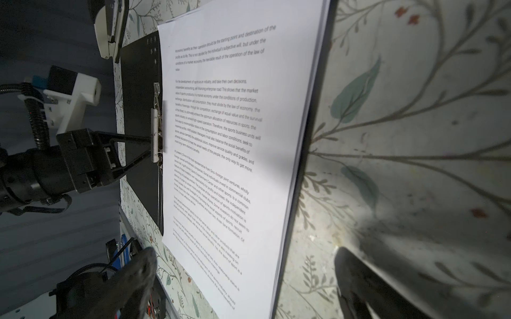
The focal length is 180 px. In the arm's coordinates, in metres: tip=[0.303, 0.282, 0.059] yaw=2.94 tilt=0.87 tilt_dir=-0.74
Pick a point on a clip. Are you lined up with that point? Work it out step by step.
Clip: at (156, 124)
Where the gripper would land if lowered vertically: (292, 227)
Offset right in the picture ≈ -0.199 m
Offset up in the picture ≈ 0.082 m
Picture right, in the arm's axes = (cos(yaw), sin(yaw)) = (cos(2.94), sin(2.94)) = (-0.980, 0.200)
Picture up, in the arm's axes = (-sin(yaw), cos(yaw)) = (-0.200, -0.980)
Move = offset right × picture right + offset up × picture up = -0.199 × (-0.980, 0.200) + 0.082 × (-0.200, -0.980) = (0.179, -0.120) m
New position = tip + move = (0.303, 0.282) + (0.179, -0.120) = (0.482, 0.162) m
Length of the move = √(0.179² + (-0.120)²) = 0.216 m
Lined up (within 0.02 m)? 0.216 ≥ 0.02, so no
